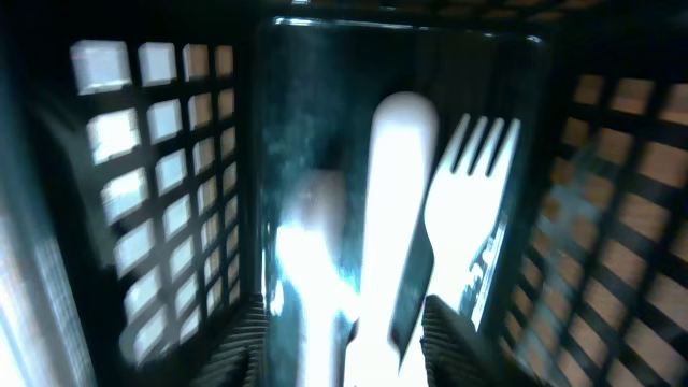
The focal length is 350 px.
Prompt: The white fork near [466, 202] gets reached by a sideways scan starting at the image centre if the scan goes which way, right or left?
Response: Right

Prompt: A person stands in front of the camera, facing it. Which of their hands, left or right, is nearer to the white fork near [466, 202]?
Response: Left

